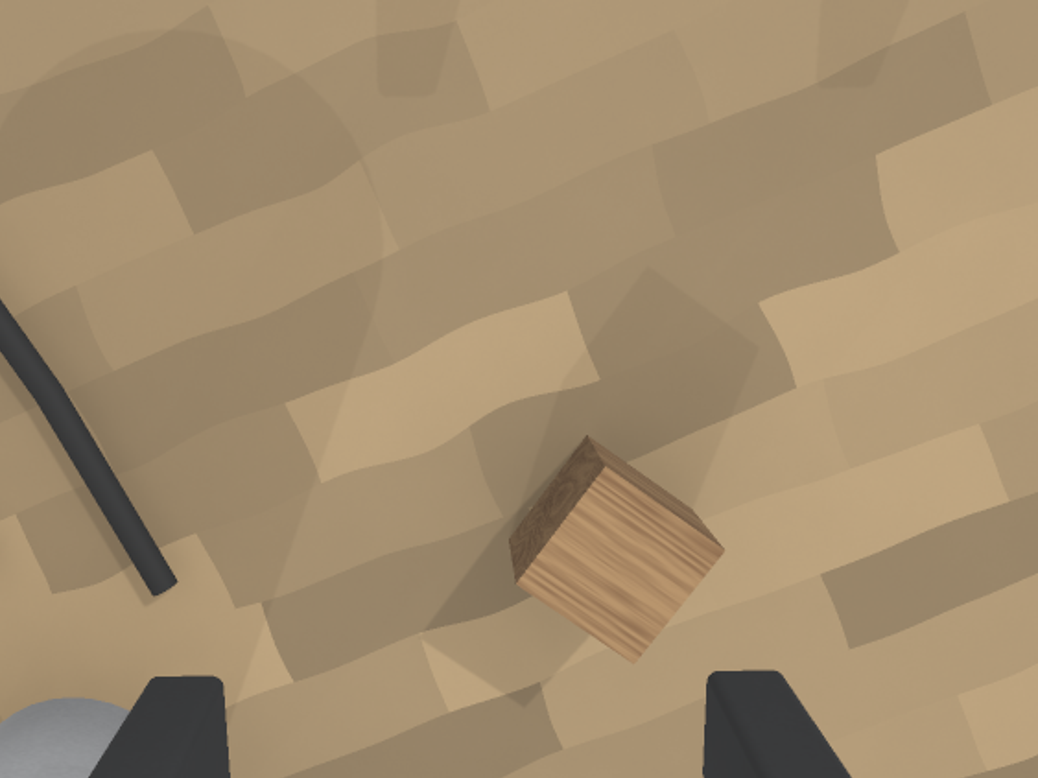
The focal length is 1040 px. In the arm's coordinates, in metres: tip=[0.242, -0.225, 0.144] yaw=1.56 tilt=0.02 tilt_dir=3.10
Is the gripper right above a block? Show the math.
Block: pixel (611, 550)
Spot straight below the gripper: (462, 551)
Offset right in the image ≈ 0.029 m
Offset up in the image ≈ 0.009 m
Image right, in the arm's axes = (cos(yaw), sin(yaw)) = (cos(1.56), sin(1.56)) = (0.011, 1.000)
Image up, in the arm's axes = (-sin(yaw), cos(yaw)) = (-1.000, 0.011)
Move = offset right × image right + offset up × image up = 0.029 × (0.011, 1.000) + 0.009 × (-1.000, 0.011) = (-0.009, 0.029) m
Target = tip + move = (0.242, -0.225) + (-0.009, 0.029) = (0.233, -0.196) m
Length of the move = √((-0.009)² + 0.029²) = 0.030 m
Lined up (within 0.02 m)? 0.030 ≥ 0.02, so no
